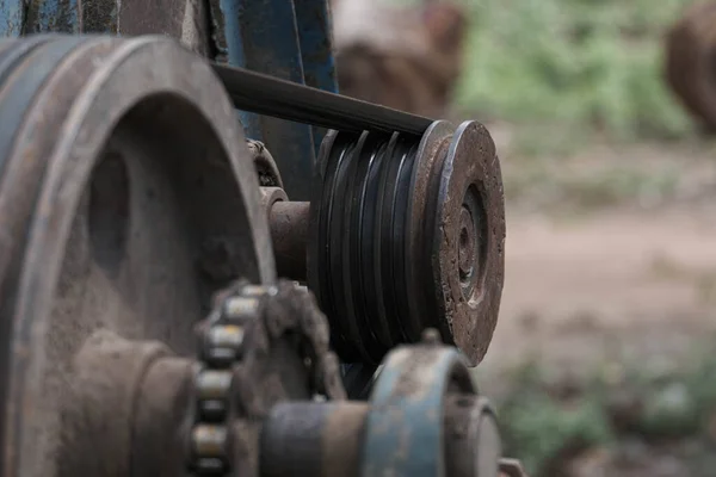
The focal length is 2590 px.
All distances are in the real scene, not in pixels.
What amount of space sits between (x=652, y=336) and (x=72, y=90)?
12.1 meters

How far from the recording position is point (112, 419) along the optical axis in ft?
9.44

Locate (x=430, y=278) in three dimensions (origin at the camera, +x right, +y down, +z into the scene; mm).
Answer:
(120, 66, 4309)

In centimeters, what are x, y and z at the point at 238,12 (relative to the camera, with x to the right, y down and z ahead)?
(-27, -51, 588)

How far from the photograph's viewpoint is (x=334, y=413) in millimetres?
2810

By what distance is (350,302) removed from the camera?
4525 millimetres

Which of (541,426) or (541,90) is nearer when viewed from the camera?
(541,426)

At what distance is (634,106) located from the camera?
27886mm

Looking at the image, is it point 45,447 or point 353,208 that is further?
point 353,208

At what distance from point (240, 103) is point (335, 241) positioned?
2.21 feet

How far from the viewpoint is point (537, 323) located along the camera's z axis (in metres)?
15.4

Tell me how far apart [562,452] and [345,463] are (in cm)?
920

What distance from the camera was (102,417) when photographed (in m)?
2.88

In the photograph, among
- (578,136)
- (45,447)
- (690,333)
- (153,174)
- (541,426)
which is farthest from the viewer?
(578,136)

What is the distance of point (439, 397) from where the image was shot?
2667 mm

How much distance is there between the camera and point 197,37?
5.36 meters

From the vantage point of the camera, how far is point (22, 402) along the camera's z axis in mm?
2475

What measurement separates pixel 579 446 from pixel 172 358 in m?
9.04

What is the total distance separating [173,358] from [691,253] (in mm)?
15358

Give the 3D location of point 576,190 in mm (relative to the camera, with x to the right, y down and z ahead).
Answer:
(1868, -412, 22113)

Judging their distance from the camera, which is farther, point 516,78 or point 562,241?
point 516,78

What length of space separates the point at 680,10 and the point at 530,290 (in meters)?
13.4

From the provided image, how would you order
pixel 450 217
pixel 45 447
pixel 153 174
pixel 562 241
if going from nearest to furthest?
pixel 45 447 < pixel 153 174 < pixel 450 217 < pixel 562 241
